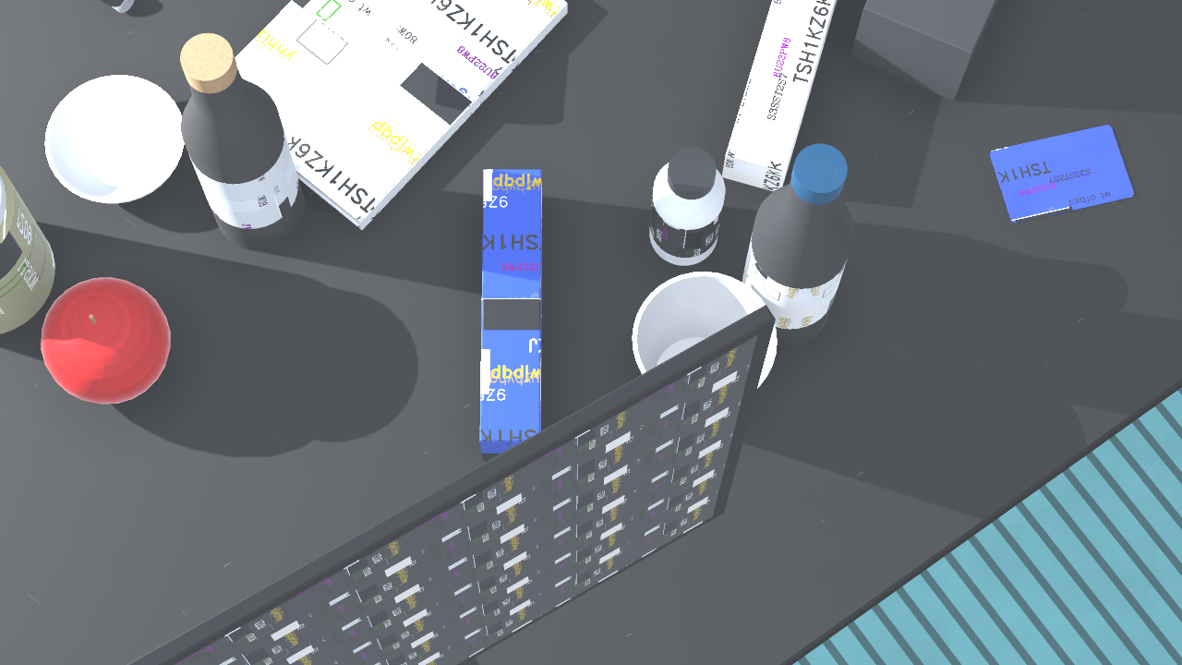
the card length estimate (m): 0.09
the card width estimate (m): 0.05
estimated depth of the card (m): 1.50
